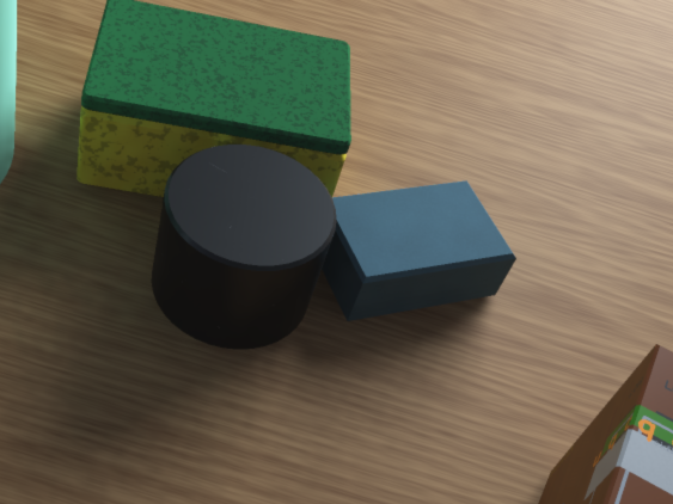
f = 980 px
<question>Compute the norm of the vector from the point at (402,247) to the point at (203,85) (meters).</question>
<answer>0.084</answer>
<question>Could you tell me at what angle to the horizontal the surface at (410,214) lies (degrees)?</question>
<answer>0</answer>
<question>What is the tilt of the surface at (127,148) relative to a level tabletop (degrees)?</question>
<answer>90</answer>
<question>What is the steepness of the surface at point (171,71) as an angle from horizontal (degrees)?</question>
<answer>0</answer>
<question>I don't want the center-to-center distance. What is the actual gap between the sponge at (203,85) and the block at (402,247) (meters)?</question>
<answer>0.005</answer>
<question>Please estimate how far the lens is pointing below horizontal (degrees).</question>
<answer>45</answer>
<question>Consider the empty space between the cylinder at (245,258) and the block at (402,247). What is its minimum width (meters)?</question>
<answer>0.007</answer>
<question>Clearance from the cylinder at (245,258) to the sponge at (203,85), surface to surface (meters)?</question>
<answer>0.008</answer>
